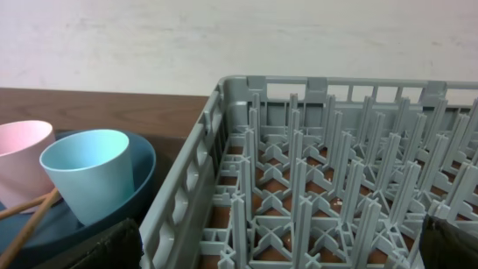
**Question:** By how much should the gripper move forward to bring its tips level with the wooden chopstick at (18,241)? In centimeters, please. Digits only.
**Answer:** 9.4

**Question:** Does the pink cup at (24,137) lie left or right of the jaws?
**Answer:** left

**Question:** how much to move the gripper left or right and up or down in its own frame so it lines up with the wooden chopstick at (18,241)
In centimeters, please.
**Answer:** left by 20.0, down by 9.3

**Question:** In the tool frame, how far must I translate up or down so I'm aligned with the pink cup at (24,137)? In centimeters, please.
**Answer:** down by 5.5

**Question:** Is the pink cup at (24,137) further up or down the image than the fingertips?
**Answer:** up

